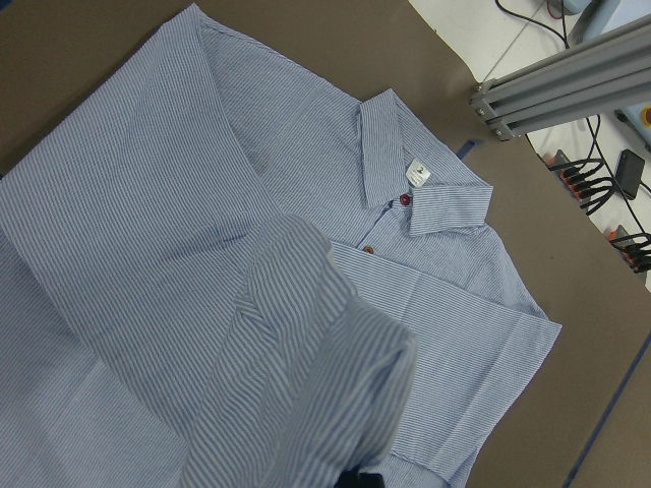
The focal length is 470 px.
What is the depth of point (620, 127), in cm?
77.0
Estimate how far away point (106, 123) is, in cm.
39.0
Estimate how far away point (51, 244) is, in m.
0.366
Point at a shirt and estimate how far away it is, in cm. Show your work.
Position in the image: (329, 155)
Edges: (131, 57), (514, 398)
Apparent size = sqrt((514 - 131)^2 + (398 - 57)^2) = 513 px
Physical size: about 52.8 cm
Depth = focal length * physical size / apparent size = 470 * 52.8 / 513 = 48.4 cm
